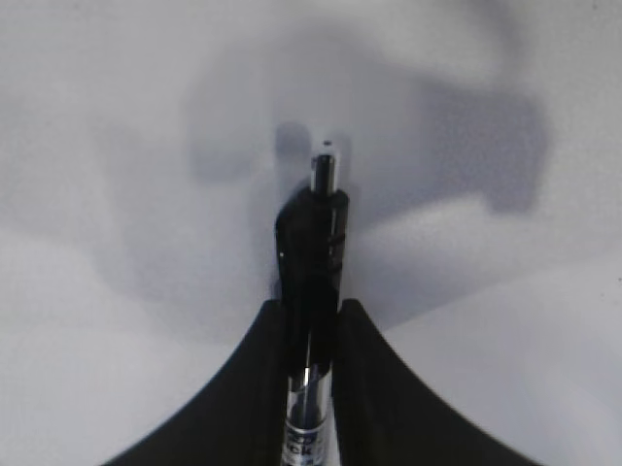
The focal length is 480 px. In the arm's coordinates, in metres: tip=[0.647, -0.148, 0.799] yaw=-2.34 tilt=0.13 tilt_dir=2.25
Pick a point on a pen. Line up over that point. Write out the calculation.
Pen: pixel (314, 291)
Going straight down, the gripper lands at: (308, 314)
Error right in the image ~ 0.002 m
Error up in the image ~ 0.014 m
Image right, in the arm's axes = (cos(yaw), sin(yaw)) = (cos(-2.34), sin(-2.34)) = (-0.696, -0.718)
Image up, in the arm's axes = (-sin(yaw), cos(yaw)) = (0.718, -0.696)
Move = error right * image right + error up * image up = 0.002 * (-0.696, -0.718) + 0.014 * (0.718, -0.696) = (0.009, -0.011) m
Goal = tip + move = (0.647, -0.148) + (0.009, -0.011) = (0.656, -0.159) m
Length of the move = sqrt(0.009**2 + (-0.011)**2) = 0.014 m
Lined up already (within 0.02 m)? 0.014 < 0.02, so yes
